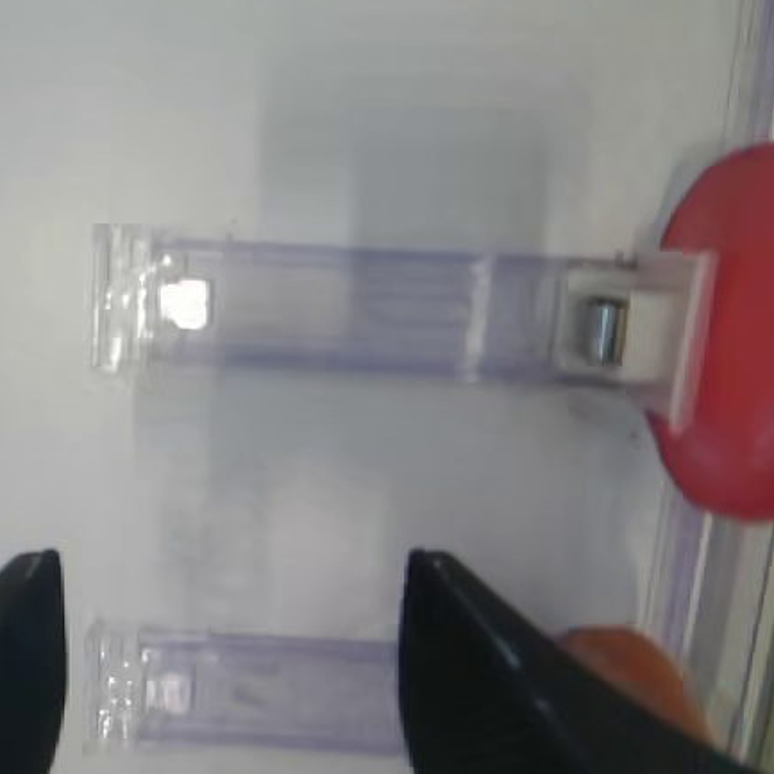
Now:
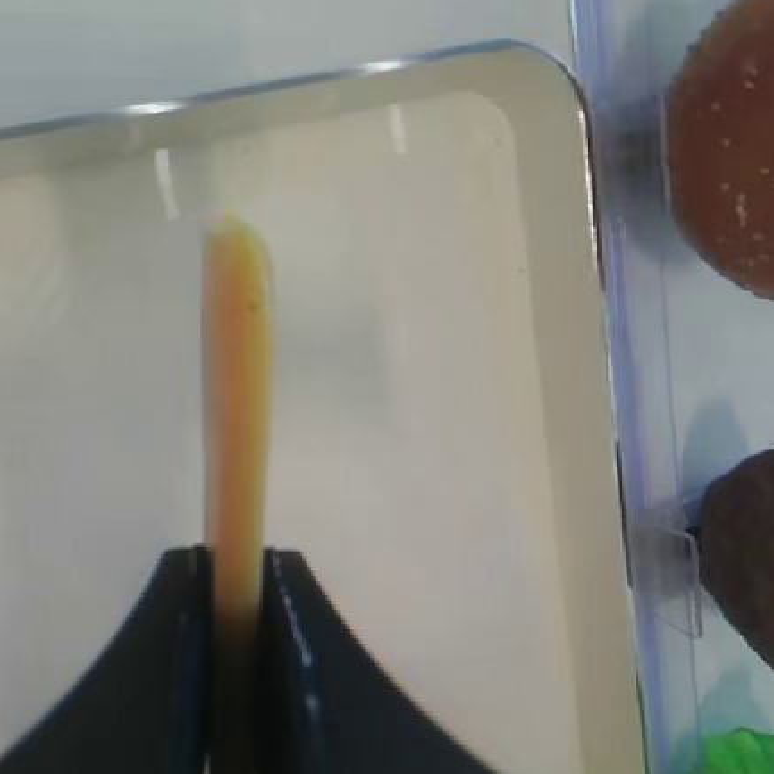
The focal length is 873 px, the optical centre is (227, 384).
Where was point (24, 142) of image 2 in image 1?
out of view
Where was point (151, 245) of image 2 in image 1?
out of view
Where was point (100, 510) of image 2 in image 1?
out of view
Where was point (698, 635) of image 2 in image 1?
out of view
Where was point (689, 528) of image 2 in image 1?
out of view
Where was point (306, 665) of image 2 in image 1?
on the gripper
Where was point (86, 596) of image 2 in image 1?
out of view
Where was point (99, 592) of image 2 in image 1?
out of view
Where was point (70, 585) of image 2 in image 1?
out of view
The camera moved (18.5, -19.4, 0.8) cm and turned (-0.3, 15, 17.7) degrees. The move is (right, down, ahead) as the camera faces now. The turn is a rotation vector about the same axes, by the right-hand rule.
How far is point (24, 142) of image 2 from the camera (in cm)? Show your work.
Same point in image 1: out of view, so can't triangulate
Depth by eye ≈ 23.8 cm
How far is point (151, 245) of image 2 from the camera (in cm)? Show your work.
Same point in image 1: out of view, so can't triangulate
Depth by eye ≈ 25.9 cm
